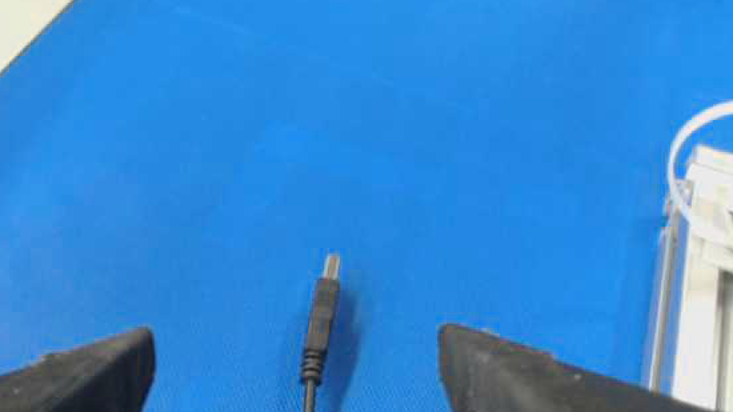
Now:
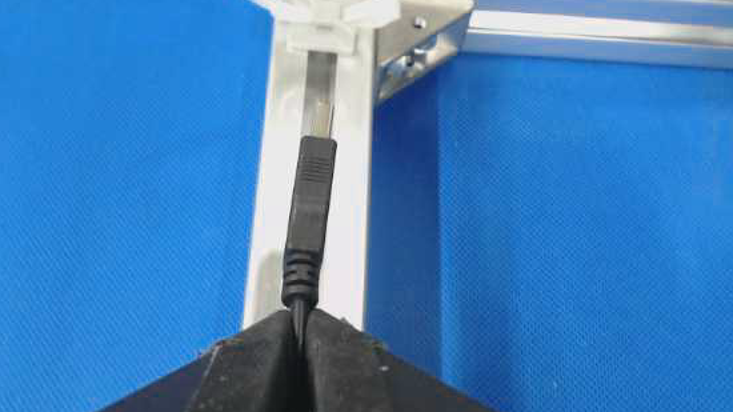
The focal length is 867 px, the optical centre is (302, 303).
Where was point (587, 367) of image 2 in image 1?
out of view
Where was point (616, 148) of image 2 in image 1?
out of view
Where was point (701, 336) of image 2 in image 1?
out of view
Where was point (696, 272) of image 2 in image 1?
out of view
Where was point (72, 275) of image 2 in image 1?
hidden
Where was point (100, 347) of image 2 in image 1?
out of view
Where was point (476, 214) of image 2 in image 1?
out of view
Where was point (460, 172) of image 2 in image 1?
out of view
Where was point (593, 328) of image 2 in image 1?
out of view
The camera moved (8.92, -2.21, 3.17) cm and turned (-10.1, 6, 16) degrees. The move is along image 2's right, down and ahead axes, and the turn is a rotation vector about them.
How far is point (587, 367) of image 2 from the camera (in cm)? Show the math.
Same point in image 1: out of view, so can't triangulate
Estimated depth ≈ 22.6 cm
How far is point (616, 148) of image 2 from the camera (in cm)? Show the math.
Same point in image 1: out of view, so can't triangulate
Estimated depth ≈ 25.8 cm
